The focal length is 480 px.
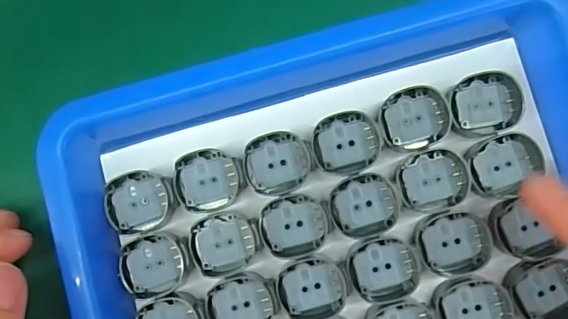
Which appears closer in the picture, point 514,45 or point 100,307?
point 100,307

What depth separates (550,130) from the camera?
0.199m

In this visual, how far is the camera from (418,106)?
197mm

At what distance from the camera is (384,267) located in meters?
0.192

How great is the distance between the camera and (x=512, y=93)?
0.643 ft

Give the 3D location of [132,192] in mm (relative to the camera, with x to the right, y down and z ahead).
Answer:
(-63, 14, 196)

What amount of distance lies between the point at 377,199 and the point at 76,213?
119mm

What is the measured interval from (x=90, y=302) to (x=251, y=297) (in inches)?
2.41

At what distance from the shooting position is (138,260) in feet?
0.639

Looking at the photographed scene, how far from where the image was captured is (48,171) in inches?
7.17

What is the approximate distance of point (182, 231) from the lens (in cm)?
20.1

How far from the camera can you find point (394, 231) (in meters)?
0.198

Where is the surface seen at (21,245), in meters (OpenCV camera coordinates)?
(-0.099, 0.033, 0.181)

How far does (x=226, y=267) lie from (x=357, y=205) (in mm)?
59

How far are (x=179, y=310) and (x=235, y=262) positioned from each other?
0.029 metres

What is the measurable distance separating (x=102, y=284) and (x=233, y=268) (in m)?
0.051

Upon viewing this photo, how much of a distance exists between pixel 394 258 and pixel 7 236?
14.8 cm

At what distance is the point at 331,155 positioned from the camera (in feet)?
0.645

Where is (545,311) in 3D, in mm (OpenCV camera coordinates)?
(103, 60, 188)
